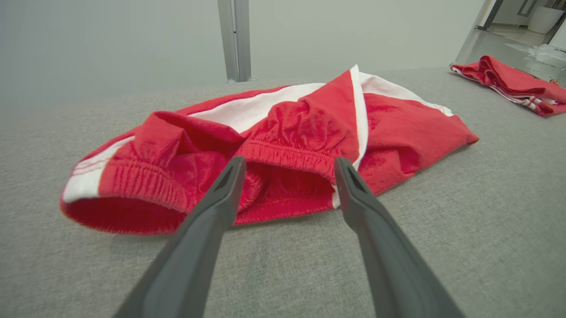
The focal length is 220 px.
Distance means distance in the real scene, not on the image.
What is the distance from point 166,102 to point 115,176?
0.680 ft

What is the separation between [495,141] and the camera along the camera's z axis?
9.62 inches

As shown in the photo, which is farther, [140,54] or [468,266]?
[140,54]

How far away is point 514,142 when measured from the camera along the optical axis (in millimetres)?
247

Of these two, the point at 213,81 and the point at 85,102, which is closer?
the point at 85,102

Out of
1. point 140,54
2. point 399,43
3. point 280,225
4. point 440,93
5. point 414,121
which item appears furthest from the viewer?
point 399,43

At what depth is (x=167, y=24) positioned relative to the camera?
0.507 metres

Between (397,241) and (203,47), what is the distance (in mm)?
639

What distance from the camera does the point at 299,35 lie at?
2.085 ft

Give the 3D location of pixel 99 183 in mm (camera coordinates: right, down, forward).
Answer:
(-83, 14, 94)

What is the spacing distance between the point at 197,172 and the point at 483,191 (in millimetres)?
240

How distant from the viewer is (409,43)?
0.794 meters

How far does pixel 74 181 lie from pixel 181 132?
5.5 centimetres

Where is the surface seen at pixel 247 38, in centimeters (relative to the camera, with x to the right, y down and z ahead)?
(-10.0, -31.7, 59.3)

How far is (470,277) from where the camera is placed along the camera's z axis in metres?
0.135

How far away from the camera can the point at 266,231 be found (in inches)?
5.80

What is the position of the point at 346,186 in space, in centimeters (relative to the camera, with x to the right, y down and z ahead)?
(2.5, 1.4, 8.6)

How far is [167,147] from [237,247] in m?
0.076

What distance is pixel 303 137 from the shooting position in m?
0.145

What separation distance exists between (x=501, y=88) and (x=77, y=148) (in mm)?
613

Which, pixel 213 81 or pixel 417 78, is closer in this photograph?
pixel 417 78

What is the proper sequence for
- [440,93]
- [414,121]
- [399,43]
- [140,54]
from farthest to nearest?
[399,43]
[140,54]
[440,93]
[414,121]

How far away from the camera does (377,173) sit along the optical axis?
166 mm
